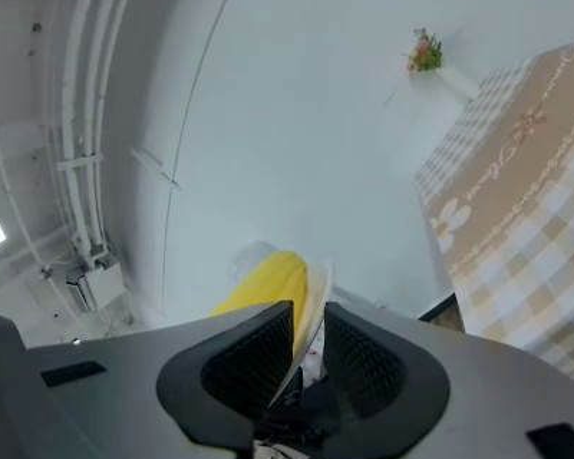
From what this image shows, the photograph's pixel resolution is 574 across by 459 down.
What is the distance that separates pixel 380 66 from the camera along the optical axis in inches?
28.63

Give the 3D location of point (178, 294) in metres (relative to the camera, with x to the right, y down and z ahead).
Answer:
(-1.445, 0.892, 2.789)

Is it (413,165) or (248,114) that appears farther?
(248,114)

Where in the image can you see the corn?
(263, 286)

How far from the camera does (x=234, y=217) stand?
1583 millimetres

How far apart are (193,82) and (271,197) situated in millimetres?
928

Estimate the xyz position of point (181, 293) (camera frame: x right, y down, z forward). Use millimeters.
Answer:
(-1371, 850, 2729)

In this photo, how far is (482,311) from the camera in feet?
0.772

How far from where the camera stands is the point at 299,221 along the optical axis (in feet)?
4.442

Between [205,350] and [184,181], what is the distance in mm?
1809

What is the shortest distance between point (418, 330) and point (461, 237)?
1.415ft

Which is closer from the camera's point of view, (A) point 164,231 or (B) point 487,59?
(B) point 487,59

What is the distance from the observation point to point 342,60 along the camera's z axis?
783 millimetres

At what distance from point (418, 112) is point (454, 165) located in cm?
38.3

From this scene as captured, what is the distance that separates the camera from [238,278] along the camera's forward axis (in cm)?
147.5

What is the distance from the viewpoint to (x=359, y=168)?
3.344 ft

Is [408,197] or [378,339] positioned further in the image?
[408,197]

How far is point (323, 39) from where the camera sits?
0.761 metres
